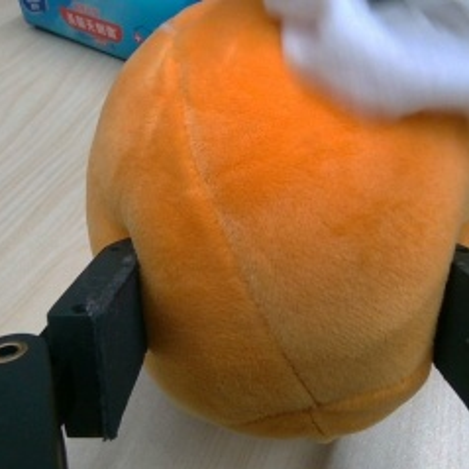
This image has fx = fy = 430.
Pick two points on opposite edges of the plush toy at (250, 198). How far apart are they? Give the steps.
Real size ≈ 7.0 cm
Edges: (95, 144), (447, 267)
Size in pixels = √((447 − 95)² + (267 − 144)²) = 373 px
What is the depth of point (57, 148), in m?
0.24
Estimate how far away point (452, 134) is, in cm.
7.8
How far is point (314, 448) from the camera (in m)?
0.14
